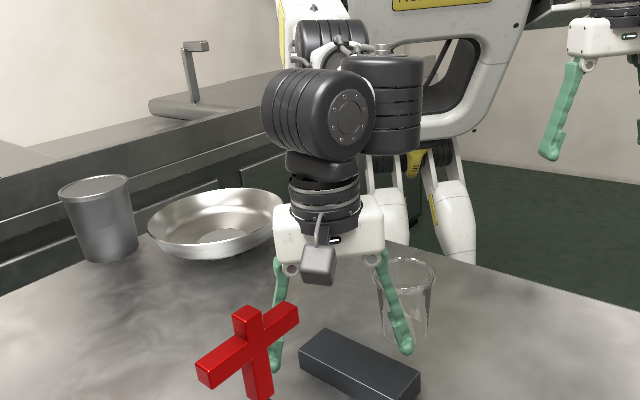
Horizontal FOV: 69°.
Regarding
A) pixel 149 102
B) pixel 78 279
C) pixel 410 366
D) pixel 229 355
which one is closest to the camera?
pixel 229 355

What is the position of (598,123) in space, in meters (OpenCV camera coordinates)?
(1.899, -0.522, 3.191)

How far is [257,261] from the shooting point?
0.78 metres

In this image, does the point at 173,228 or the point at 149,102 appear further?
the point at 149,102

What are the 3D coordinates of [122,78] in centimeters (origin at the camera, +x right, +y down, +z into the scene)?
(-90.7, -55.8, 214.9)

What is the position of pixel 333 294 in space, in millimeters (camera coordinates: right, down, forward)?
(19, 136, 672)

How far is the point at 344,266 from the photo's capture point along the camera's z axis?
2.432 ft

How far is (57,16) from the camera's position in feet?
6.23

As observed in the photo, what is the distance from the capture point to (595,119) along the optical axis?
319.4 cm

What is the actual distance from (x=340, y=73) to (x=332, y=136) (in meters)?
0.05

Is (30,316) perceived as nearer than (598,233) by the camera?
Yes

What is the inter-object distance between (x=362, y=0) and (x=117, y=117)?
1591mm

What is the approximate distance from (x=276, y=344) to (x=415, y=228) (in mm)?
2468

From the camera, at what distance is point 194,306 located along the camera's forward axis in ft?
2.21

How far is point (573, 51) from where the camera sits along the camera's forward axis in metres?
0.58

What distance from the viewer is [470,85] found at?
1.15m

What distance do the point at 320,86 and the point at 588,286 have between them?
2.25 m

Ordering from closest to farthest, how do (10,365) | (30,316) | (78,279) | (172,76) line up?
1. (10,365)
2. (30,316)
3. (78,279)
4. (172,76)

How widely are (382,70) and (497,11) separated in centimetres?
74.1

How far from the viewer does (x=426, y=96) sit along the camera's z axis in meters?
1.26

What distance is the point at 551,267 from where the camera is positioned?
2.33 metres

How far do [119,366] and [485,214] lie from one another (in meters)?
2.71

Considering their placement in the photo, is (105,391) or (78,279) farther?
(78,279)
